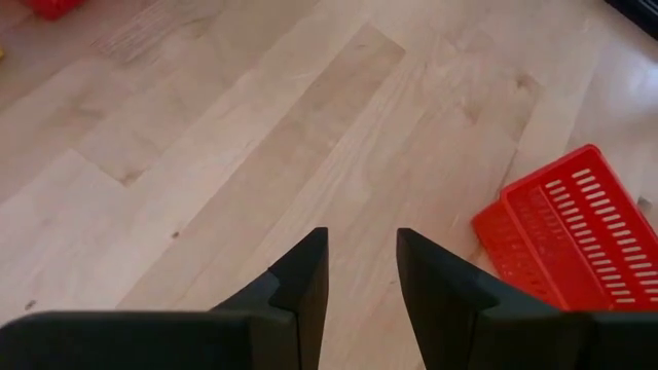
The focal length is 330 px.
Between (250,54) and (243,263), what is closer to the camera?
(243,263)

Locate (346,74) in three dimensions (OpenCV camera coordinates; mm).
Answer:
(13, -100, 292)

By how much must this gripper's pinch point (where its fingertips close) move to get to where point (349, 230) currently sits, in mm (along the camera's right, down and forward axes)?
(3, 12, 140)

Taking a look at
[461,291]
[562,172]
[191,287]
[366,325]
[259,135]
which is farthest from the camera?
[562,172]

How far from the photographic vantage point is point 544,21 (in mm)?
386

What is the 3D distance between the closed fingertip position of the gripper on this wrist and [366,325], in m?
0.145

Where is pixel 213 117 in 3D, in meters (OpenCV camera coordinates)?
(-0.089, -0.053, 0.249)

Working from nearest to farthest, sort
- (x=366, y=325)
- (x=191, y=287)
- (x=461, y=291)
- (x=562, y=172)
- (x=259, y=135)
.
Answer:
(x=461, y=291)
(x=191, y=287)
(x=366, y=325)
(x=259, y=135)
(x=562, y=172)

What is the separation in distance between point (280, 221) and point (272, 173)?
0.037m

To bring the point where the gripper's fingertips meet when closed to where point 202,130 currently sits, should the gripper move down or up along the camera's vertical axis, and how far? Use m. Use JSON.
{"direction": "up", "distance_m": 0.062}

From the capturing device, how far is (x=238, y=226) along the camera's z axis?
0.230 meters

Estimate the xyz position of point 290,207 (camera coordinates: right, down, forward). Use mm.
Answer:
(-30, 14, 244)

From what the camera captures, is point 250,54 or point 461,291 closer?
point 461,291

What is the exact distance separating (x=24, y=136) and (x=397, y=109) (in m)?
0.272

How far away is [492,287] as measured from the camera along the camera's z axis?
0.066 metres

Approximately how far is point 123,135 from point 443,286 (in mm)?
238

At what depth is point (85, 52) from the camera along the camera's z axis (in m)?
0.240

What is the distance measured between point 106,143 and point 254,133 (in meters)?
0.100

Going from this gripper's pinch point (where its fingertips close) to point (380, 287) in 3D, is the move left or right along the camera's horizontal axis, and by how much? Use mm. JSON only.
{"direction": "right", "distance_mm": 26}

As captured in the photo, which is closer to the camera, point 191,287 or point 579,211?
point 191,287

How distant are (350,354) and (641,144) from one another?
1.286ft

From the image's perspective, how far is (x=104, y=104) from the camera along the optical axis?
0.232 meters

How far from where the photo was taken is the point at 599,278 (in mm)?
287

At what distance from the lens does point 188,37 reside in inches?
10.41

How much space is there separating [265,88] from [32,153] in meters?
0.161

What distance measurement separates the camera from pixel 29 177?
207 mm

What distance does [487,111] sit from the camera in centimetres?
32.1
